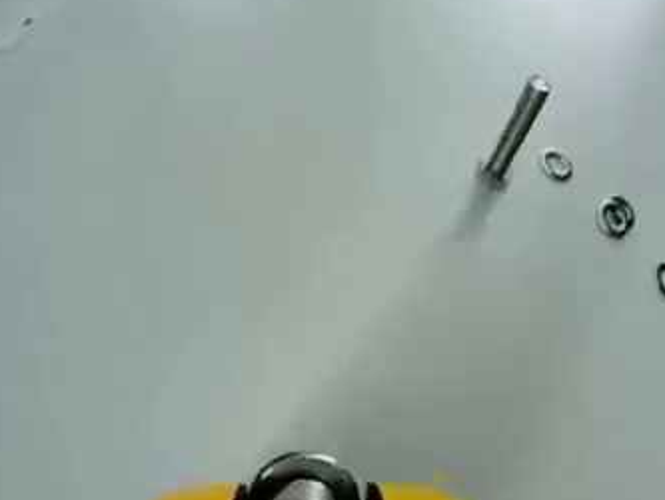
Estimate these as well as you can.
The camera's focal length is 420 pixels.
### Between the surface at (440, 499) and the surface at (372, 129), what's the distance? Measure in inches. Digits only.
6.6

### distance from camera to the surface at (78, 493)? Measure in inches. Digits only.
5.0

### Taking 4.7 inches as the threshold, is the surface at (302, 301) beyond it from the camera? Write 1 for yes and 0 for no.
1

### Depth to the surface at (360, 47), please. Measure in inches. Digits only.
9.2

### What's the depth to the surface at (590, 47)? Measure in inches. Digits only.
10.0

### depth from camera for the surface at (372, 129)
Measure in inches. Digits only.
8.0

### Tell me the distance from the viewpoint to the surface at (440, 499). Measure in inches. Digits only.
3.4

